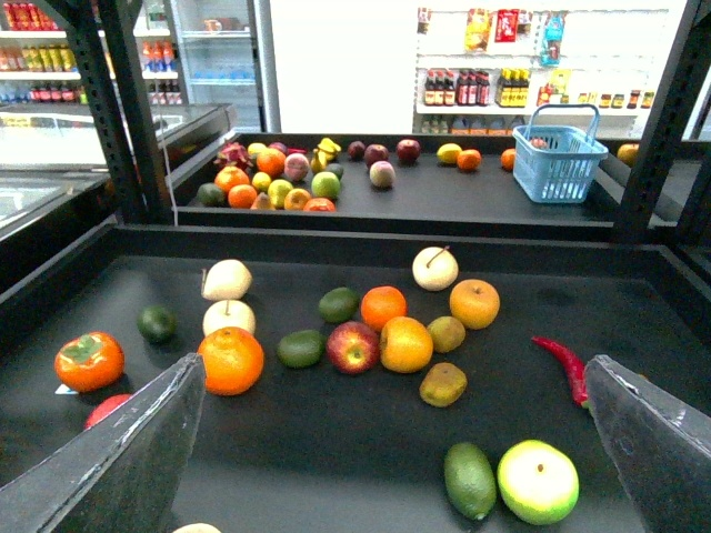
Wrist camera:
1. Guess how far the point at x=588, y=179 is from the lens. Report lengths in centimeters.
120.3 cm
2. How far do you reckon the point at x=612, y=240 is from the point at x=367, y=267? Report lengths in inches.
21.6 in
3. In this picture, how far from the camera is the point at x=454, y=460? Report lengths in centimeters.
52.0 cm
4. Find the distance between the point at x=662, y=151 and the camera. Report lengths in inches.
33.4 in
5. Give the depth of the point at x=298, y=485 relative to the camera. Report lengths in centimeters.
53.8 cm
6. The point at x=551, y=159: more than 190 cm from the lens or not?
No
